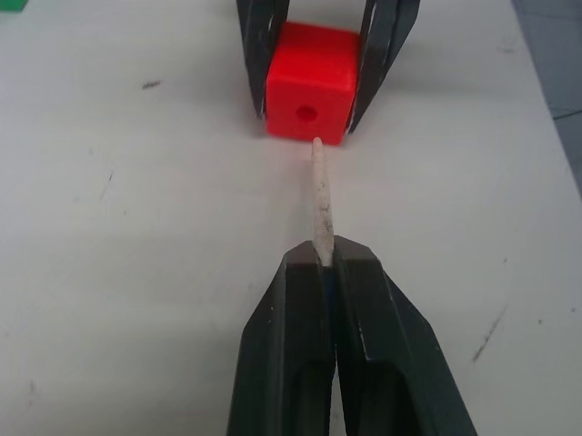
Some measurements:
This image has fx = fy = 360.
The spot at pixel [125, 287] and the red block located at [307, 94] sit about nine centimetres from each other.
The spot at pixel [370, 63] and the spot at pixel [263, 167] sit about five centimetres from each other.
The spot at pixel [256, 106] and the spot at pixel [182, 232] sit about five centimetres from each other.
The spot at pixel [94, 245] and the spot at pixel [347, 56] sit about eleven centimetres from each other.
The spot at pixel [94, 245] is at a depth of twelve centimetres.
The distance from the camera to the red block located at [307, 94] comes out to twelve centimetres.
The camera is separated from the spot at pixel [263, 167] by fourteen centimetres.
